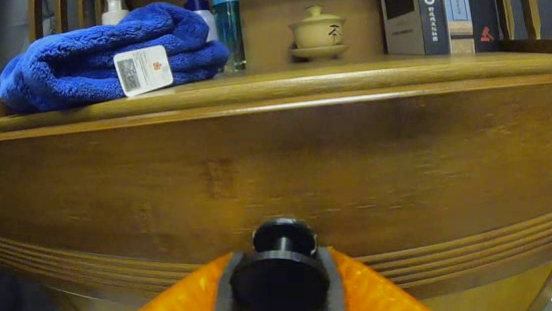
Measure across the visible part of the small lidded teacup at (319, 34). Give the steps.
Real size ≈ 7.5 cm
Edge pixels: (293, 34), (343, 34)
Apparent size = 343 - 293 = 50 px
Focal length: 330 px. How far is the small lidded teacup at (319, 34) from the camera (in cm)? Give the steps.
Distance from the camera = focal length · real size / apparent size = 330 · 7.5 / 50 = 49.5 cm
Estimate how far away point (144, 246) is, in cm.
16.0
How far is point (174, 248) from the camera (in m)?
0.16
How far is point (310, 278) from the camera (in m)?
0.11
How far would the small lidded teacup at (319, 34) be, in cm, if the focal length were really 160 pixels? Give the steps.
Distance from the camera = focal length · real size / apparent size = 160 · 7.5 / 50 = 24.0 cm
